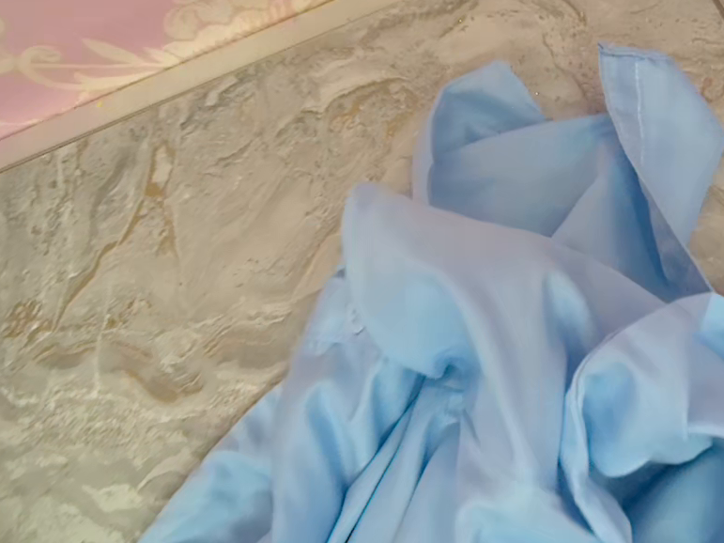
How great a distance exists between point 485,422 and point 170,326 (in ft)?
0.695

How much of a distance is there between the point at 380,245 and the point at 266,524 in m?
0.149

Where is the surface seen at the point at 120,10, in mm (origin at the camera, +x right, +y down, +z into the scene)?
(-133, -140, 381)

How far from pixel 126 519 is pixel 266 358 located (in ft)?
0.321

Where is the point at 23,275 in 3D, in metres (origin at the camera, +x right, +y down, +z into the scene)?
(-0.187, 0.001, 0.398)

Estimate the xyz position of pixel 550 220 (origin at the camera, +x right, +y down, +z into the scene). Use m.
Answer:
(0.096, -0.024, 0.308)

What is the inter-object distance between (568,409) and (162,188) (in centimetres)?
27.8

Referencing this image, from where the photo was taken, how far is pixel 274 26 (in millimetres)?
404

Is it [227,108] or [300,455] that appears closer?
[300,455]

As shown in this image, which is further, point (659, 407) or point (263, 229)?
point (263, 229)

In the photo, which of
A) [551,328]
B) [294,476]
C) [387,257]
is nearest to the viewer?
[551,328]

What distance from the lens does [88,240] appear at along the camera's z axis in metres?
0.393

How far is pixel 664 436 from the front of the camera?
7.31 inches

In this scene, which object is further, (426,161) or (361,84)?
(361,84)

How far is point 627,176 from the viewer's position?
295 millimetres

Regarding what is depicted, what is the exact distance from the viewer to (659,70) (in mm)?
294

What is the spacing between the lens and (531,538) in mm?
198

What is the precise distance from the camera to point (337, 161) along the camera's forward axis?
1.199ft

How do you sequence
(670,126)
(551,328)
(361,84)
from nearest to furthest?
(551,328) → (670,126) → (361,84)

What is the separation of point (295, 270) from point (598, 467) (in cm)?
20.0

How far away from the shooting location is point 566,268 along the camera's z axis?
21.8 centimetres

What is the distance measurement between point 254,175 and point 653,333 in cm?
25.1

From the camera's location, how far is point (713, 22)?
325 millimetres
